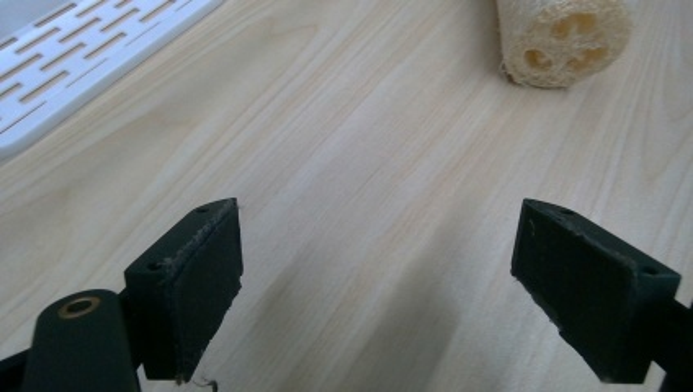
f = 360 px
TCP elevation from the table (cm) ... 2.0
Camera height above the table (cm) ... 12.5
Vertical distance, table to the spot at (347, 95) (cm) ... 0.0
